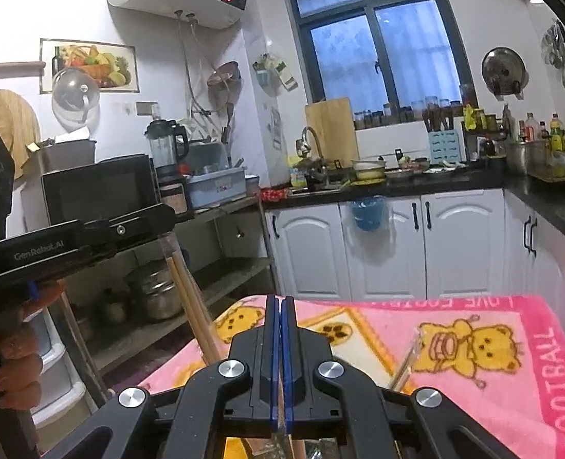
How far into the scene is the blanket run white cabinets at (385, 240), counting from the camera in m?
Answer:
1.48 m.
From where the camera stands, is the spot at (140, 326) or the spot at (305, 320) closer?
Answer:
It looks like the spot at (305, 320) is nearer.
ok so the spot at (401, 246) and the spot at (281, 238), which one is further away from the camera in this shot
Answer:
The spot at (281, 238).
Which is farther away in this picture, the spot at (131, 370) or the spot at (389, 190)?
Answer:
That would be the spot at (389, 190).
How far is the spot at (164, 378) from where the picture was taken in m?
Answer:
Maybe 0.56 m.
